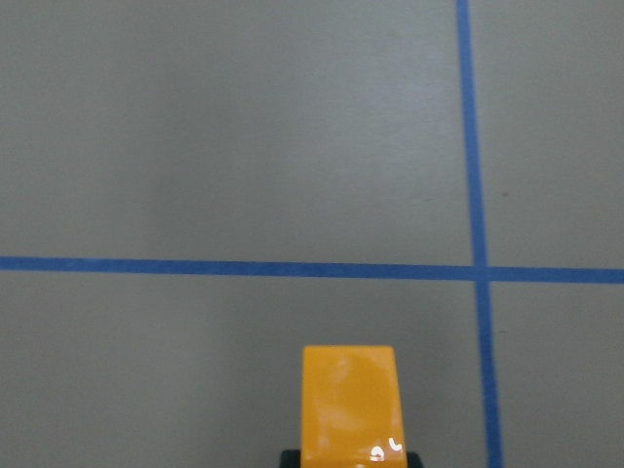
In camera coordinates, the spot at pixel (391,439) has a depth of 14.6 centimetres.
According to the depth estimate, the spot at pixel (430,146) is 32.6 centimetres from the camera.
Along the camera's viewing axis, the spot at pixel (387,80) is 34.0 centimetres out.
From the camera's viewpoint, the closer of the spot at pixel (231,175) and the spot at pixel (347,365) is the spot at pixel (347,365).
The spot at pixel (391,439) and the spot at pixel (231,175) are 22.6 centimetres apart.
